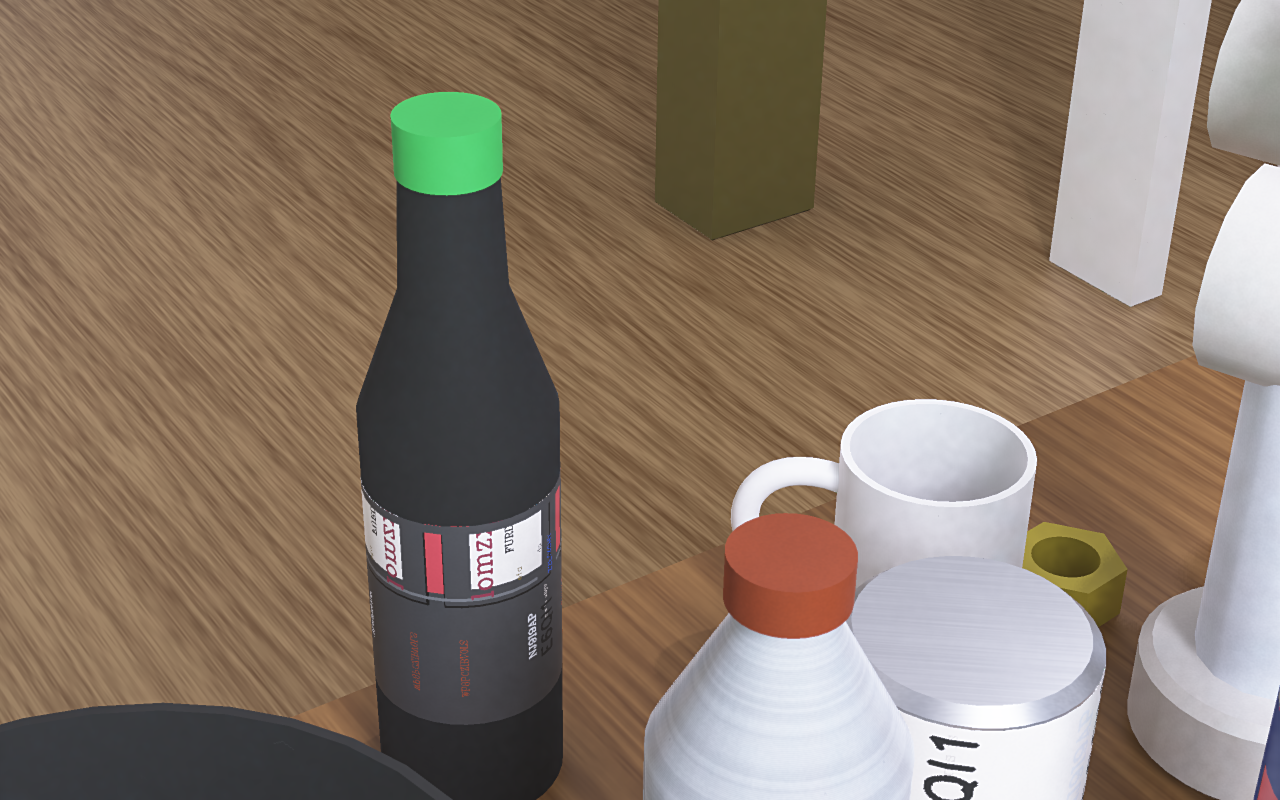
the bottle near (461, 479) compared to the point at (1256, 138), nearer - The bottle near (461, 479)
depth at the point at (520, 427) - 58.3 cm
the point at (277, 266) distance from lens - 223.2 cm
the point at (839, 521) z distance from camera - 70.6 cm
